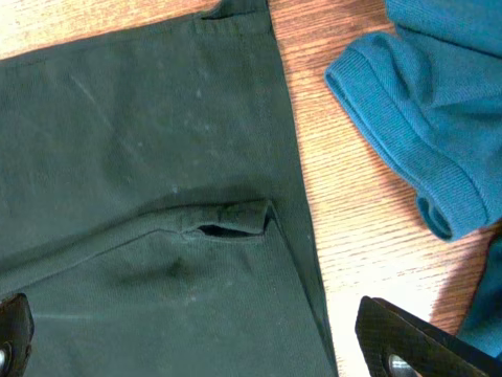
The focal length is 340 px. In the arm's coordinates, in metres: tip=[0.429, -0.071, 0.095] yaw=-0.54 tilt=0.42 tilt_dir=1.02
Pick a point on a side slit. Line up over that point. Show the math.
Side slit: at (230, 222)
Going straight down, the gripper lands at: (201, 244)
Error right in the picture ≈ 0.015 m
Error up in the picture ≈ 0.015 m
Picture right, in the arm's axes = (cos(yaw), sin(yaw)) = (cos(-0.54), sin(-0.54)) = (0.858, -0.514)
Picture up, in the arm's axes = (-sin(yaw), cos(yaw)) = (0.514, 0.858)
Move = error right · picture right + error up · picture up = 0.015 · (0.858, -0.514) + 0.015 · (0.514, 0.858) = (0.021, 0.005) m
Goal = tip + move = (0.429, -0.071) + (0.021, 0.005) = (0.450, -0.066) m
Distance to move = √(0.021² + 0.005²) = 0.022 m
Lined up before the move (within 0.02 m)? 0.022 ≥ 0.02, so no
